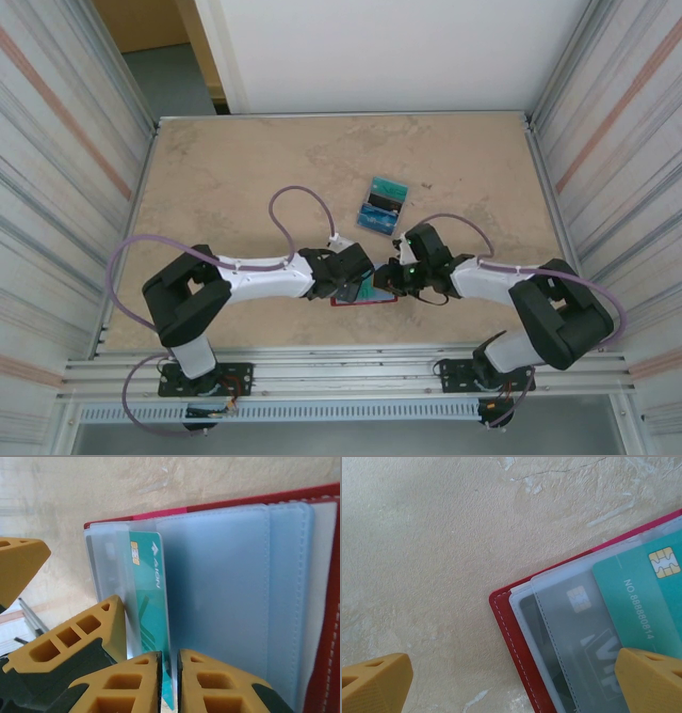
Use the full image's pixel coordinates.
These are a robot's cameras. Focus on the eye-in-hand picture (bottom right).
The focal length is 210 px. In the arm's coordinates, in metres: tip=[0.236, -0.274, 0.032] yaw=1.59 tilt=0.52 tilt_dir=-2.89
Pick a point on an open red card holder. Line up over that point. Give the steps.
Open red card holder: at (504, 632)
Spot straight below the gripper: (515, 651)
Offset right in the picture ≈ -0.006 m
Offset up in the picture ≈ 0.009 m
Picture right, in the arm's axes = (cos(yaw), sin(yaw)) = (cos(1.59), sin(1.59)) = (-0.019, 1.000)
Picture up, in the arm's axes = (-sin(yaw), cos(yaw)) = (-1.000, -0.019)
Move = offset right × picture right + offset up × picture up = -0.006 × (-0.019, 1.000) + 0.009 × (-1.000, -0.019) = (-0.009, -0.006) m
Target = tip + move = (0.236, -0.274) + (-0.009, -0.006) = (0.227, -0.280) m
Distance to move = √((-0.009)² + (-0.006)²) = 0.011 m
Lined up already (within 0.02 m)? 0.011 < 0.02, so yes
